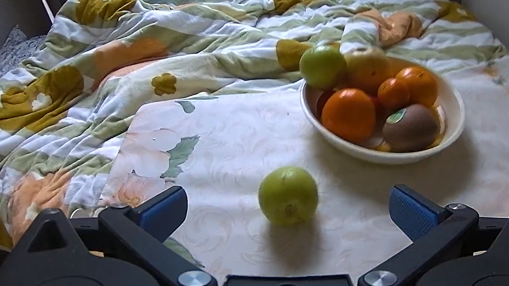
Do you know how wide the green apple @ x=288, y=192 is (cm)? about 4.9 centimetres
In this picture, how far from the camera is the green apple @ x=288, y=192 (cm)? about 24.6 centimetres
